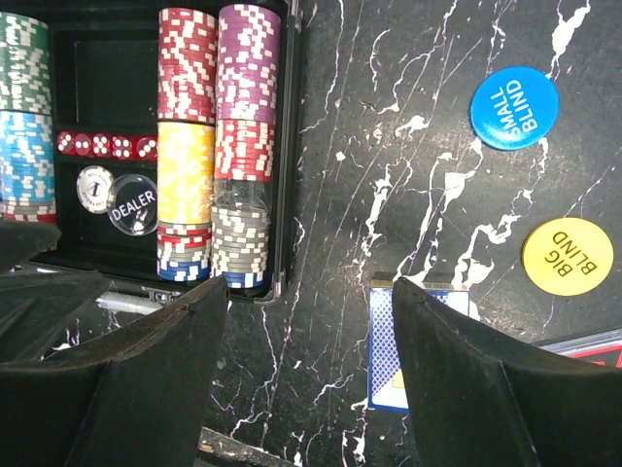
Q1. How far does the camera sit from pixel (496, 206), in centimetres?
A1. 25.1 centimetres

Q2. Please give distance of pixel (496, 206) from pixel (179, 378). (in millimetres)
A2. 226 millimetres

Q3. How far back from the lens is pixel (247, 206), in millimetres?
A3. 248 millimetres

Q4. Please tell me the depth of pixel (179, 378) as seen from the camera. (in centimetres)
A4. 9.7 centimetres

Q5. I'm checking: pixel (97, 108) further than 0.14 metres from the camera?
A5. yes

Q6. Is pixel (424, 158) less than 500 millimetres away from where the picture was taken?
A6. yes

